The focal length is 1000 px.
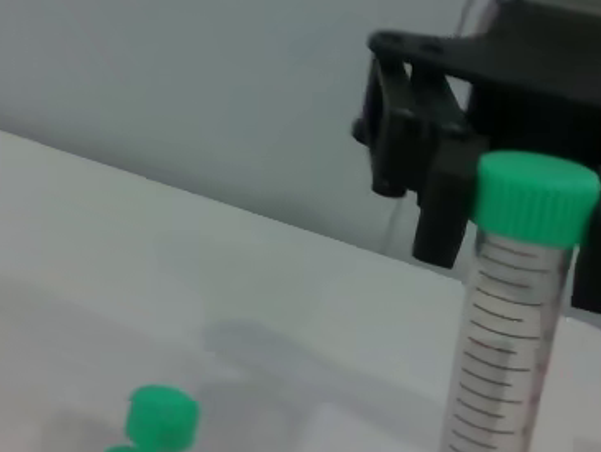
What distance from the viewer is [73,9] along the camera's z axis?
30.76 inches

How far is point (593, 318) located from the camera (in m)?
0.827

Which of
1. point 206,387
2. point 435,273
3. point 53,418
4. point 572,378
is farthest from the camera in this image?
point 435,273

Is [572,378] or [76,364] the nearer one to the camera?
[76,364]

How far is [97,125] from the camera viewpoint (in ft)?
2.659

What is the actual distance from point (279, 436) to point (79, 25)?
0.416 metres

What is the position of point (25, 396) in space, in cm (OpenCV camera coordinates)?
(-12.9, 8.0, 47.1)

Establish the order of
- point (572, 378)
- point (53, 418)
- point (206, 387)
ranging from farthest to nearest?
point (572, 378) > point (206, 387) > point (53, 418)

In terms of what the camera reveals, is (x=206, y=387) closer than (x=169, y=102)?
Yes

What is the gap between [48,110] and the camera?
2.658ft

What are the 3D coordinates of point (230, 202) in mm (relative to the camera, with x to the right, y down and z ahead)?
(-57, -19, 823)

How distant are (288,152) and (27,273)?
0.934 feet

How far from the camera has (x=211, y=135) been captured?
31.72 inches

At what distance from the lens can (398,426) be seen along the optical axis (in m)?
0.559

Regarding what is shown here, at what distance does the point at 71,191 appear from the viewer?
71.5 cm

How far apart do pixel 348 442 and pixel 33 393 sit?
0.534 ft

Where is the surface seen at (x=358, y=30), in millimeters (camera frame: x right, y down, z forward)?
(45, -151, 769)

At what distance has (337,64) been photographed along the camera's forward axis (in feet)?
2.556

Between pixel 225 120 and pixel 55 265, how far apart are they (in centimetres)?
24.4

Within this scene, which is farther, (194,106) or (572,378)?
(194,106)

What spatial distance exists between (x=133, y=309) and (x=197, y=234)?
5.64 inches

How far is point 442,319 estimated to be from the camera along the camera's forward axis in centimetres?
71.5

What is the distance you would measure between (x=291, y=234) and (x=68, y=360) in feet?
0.961
